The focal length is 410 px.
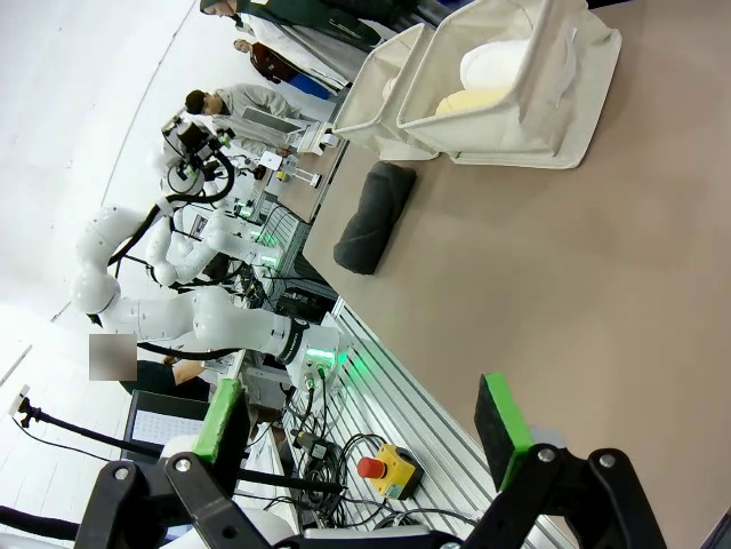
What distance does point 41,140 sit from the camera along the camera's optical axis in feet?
12.416

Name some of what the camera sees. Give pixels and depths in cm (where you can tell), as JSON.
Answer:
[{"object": "yellow towel", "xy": [471, 102]}, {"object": "white towel", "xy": [504, 61], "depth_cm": 47.9}, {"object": "red stop button", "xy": [367, 468], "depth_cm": 66.2}, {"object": "dark grey towel", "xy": [375, 215], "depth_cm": 72.9}]

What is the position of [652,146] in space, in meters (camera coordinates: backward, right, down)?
(-0.328, 0.286, -0.135)

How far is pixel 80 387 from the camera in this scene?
295.3 centimetres

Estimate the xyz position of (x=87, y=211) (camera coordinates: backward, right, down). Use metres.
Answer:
(-4.234, -3.436, -0.880)

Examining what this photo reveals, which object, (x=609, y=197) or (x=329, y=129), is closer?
(x=609, y=197)

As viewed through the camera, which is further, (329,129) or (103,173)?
(103,173)

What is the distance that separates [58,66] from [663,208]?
596.9 cm

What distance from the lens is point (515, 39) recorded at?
48.8 centimetres

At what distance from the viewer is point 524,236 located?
46.4cm

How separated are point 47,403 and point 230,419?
11.909 feet

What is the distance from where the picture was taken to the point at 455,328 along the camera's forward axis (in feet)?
1.710

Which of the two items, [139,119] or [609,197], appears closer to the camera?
[609,197]

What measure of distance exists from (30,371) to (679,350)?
162.90 inches

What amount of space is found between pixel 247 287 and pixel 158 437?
1.454 metres

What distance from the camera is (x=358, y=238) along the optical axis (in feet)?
2.411

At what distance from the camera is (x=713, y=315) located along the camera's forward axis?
24.1 cm

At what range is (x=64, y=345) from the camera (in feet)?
11.094
